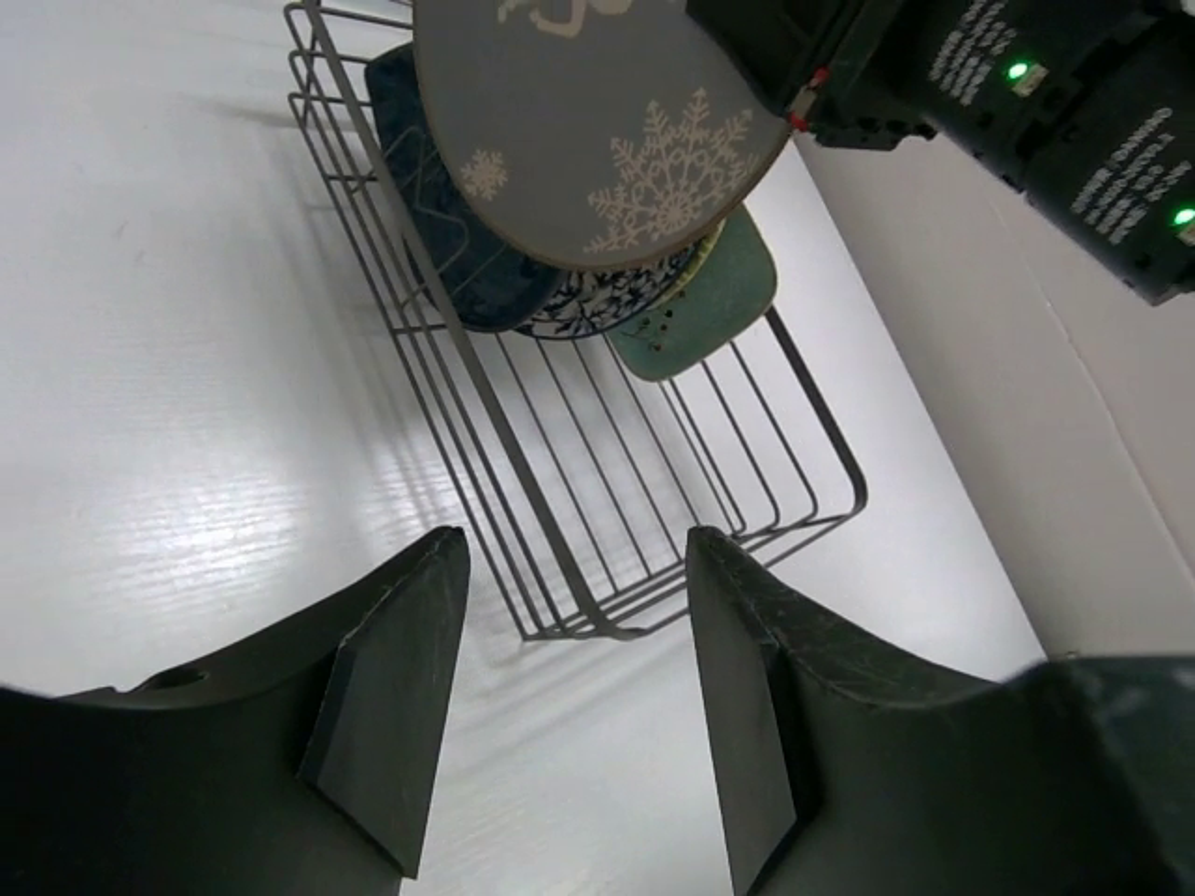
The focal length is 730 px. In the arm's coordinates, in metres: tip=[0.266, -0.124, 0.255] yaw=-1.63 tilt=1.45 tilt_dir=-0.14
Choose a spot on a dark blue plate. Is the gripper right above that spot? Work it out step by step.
Dark blue plate: pixel (439, 215)
Going straight down, the gripper lands at: (288, 728)
Offset right in the image ≈ 0.013 m
Offset up in the image ≈ 0.278 m
Image right, in the arm's axes = (cos(yaw), sin(yaw)) = (cos(-1.63), sin(-1.63)) = (-0.059, -0.998)
Image up, in the arm's axes = (-sin(yaw), cos(yaw)) = (0.998, -0.059)
Move = offset right × image right + offset up × image up = 0.013 × (-0.059, -0.998) + 0.278 × (0.998, -0.059) = (0.277, -0.029) m
New position = tip + move = (0.266, -0.124) + (0.277, -0.029) = (0.543, -0.153) m
Distance to move = √(0.277² + (-0.029)²) = 0.279 m
Lined up (within 0.02 m)? 0.279 ≥ 0.02, so no
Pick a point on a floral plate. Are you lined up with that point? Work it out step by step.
Floral plate: pixel (602, 303)
Going straight down, the gripper lands at: (288, 728)
Offset right in the image ≈ 0.103 m
Offset up in the image ≈ 0.226 m
Image right, in the arm's axes = (cos(yaw), sin(yaw)) = (cos(-1.63), sin(-1.63)) = (-0.059, -0.998)
Image up, in the arm's axes = (-sin(yaw), cos(yaw)) = (0.998, -0.059)
Move = offset right × image right + offset up × image up = 0.103 × (-0.059, -0.998) + 0.226 × (0.998, -0.059) = (0.219, -0.116) m
New position = tip + move = (0.266, -0.124) + (0.219, -0.116) = (0.485, -0.240) m
Distance to move = √(0.219² + (-0.116)²) = 0.248 m
Lined up (within 0.02 m)? 0.248 ≥ 0.02, so no
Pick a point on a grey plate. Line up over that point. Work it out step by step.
Grey plate: pixel (598, 112)
Going straight down, the gripper lands at: (288, 728)
Offset right in the image ≈ 0.036 m
Offset up in the image ≈ 0.228 m
Image right, in the arm's axes = (cos(yaw), sin(yaw)) = (cos(-1.63), sin(-1.63)) = (-0.059, -0.998)
Image up, in the arm's axes = (-sin(yaw), cos(yaw)) = (0.998, -0.059)
Move = offset right × image right + offset up × image up = 0.036 × (-0.059, -0.998) + 0.228 × (0.998, -0.059) = (0.225, -0.049) m
New position = tip + move = (0.266, -0.124) + (0.225, -0.049) = (0.491, -0.173) m
Distance to move = √(0.225² + (-0.049)²) = 0.230 m
Already lined up (within 0.02 m)? 0.230 ≥ 0.02, so no
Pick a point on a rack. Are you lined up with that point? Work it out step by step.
Rack: pixel (617, 486)
Going straight down, the gripper lands at: (288, 728)
Offset right in the image ≈ 0.178 m
Offset up in the image ≈ 0.175 m
Image right, in the arm's axes = (cos(yaw), sin(yaw)) = (cos(-1.63), sin(-1.63)) = (-0.059, -0.998)
Image up, in the arm's axes = (-sin(yaw), cos(yaw)) = (0.998, -0.059)
Move = offset right × image right + offset up × image up = 0.178 × (-0.059, -0.998) + 0.175 × (0.998, -0.059) = (0.164, -0.188) m
New position = tip + move = (0.266, -0.124) + (0.164, -0.188) = (0.430, -0.312) m
Distance to move = √(0.164² + (-0.188)²) = 0.249 m
Lined up (within 0.02 m)? 0.249 ≥ 0.02, so no
